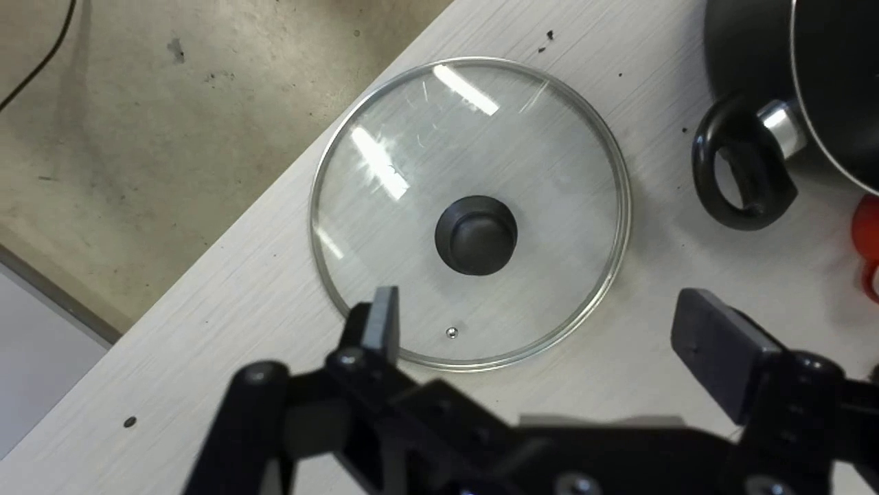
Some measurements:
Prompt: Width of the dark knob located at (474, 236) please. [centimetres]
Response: Just about 6 cm.

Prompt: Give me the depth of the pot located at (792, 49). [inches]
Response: It's roughly 11 in from the lens.

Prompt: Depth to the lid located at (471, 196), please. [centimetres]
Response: I'd say 36 cm.

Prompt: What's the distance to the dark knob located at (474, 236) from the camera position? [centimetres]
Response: Maybe 34 cm.

